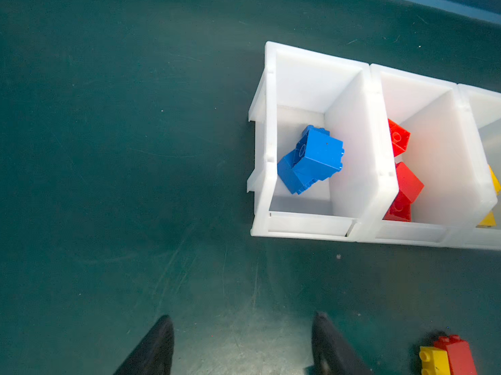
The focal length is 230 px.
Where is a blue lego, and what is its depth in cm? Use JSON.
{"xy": [311, 163], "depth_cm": 22.7}
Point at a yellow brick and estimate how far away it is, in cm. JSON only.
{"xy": [433, 357], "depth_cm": 24.6}
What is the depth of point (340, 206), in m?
0.27
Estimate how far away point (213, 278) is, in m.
0.23
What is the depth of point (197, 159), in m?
0.27
